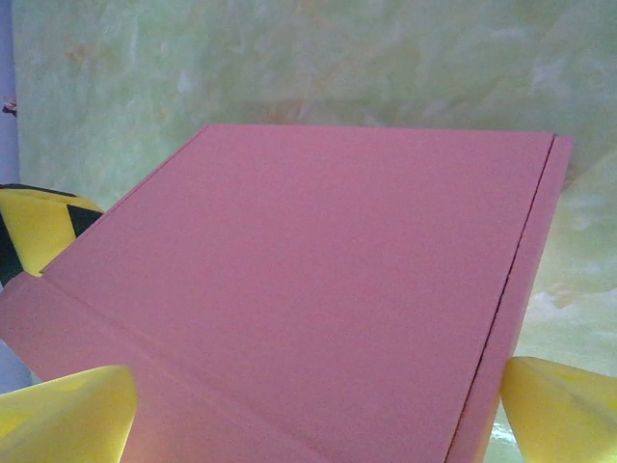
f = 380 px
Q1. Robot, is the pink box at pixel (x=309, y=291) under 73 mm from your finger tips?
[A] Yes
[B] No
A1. A

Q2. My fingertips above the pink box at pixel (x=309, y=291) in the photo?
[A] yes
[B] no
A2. B

